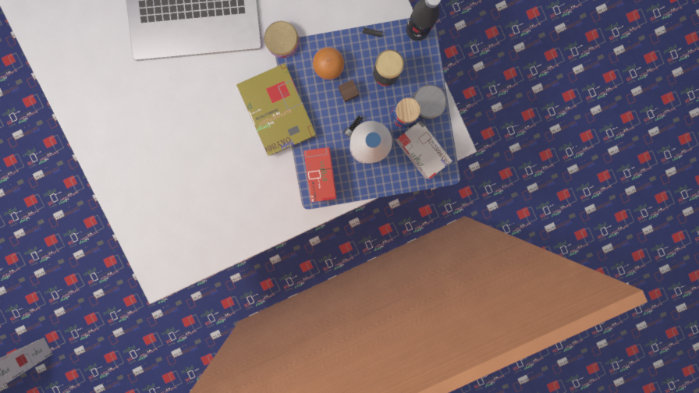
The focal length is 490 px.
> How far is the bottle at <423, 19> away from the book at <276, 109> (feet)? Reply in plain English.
distance from the bottle at <423, 19> to the book at <276, 109> is roughly 1.4 feet
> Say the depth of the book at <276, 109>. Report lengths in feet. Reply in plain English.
The depth at the book at <276, 109> is 4.0 feet.
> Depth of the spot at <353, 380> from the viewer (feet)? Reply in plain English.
Along the camera's viewing axis, the spot at <353, 380> is 3.0 feet out.
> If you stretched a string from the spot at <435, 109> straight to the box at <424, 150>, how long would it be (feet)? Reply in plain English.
The straight-line distance between the spot at <435, 109> and the box at <424, 150> is 0.4 feet.
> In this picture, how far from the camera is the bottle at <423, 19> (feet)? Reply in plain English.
Looking through the camera, the bottle at <423, 19> is about 3.6 feet away.
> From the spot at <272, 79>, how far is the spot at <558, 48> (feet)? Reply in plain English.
Between the spot at <272, 79> and the spot at <558, 48>, the distance is 3.9 feet.
